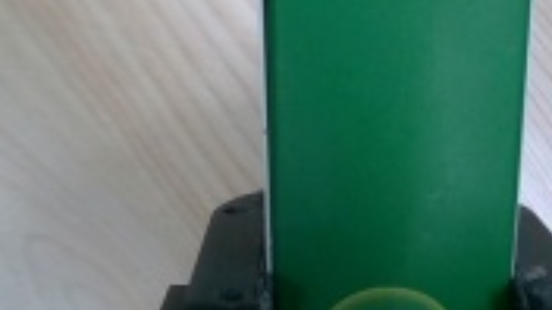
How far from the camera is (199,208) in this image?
0.784ft

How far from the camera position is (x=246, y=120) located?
23.8cm

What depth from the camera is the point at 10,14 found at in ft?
0.778

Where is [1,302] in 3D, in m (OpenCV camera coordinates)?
(-0.095, 0.052, 0.239)

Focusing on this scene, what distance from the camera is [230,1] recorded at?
23.7 cm

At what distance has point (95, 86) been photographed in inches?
9.36

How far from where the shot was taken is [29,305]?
0.239 m

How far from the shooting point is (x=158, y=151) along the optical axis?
0.782ft

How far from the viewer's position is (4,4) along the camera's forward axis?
0.237 m

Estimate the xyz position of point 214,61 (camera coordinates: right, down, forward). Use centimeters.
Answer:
(-2.0, -3.2, 23.8)

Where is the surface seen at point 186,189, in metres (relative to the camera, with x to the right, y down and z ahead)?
(-0.031, 0.012, 0.239)

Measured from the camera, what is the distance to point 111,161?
0.238m

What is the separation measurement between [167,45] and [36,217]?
7.5 cm
